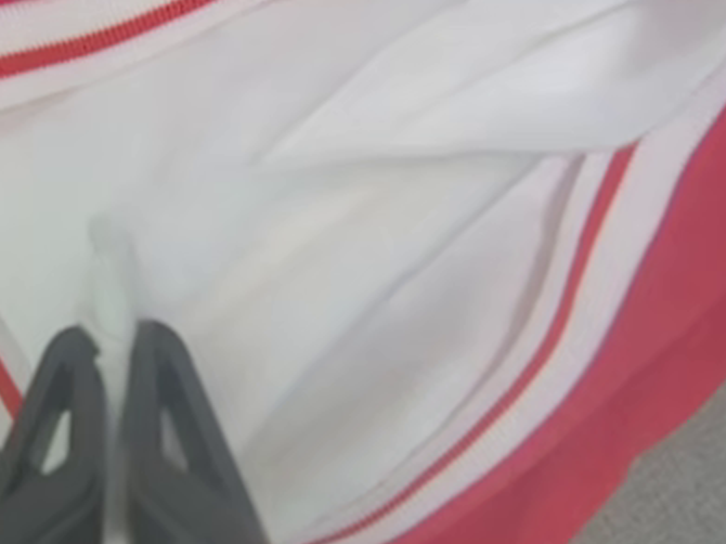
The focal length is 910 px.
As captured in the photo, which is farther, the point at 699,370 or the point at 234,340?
the point at 699,370

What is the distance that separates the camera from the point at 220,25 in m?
0.17

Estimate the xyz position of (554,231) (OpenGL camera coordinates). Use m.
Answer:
(0.035, 0.008, -0.183)

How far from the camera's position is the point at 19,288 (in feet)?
0.51

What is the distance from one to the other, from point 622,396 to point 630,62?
0.214 ft

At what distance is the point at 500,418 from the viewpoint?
17.8 cm

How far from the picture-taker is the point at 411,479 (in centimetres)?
17.1

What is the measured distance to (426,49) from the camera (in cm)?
17.6

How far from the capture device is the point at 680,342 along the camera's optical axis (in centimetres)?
20.3

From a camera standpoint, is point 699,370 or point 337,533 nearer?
point 337,533

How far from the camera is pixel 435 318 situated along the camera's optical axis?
0.17m

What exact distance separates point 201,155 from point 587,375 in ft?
0.28

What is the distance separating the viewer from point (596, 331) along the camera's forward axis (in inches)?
7.35

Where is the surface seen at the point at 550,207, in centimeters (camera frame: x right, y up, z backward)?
(3.4, 1.2, -18.3)

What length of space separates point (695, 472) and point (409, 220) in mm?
92

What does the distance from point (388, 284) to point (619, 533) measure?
0.08 meters

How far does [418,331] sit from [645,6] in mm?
75

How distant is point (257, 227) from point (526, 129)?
0.173ft

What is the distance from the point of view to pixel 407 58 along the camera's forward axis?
175mm

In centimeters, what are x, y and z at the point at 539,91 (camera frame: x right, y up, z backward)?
(3.1, 3.3, -17.8)
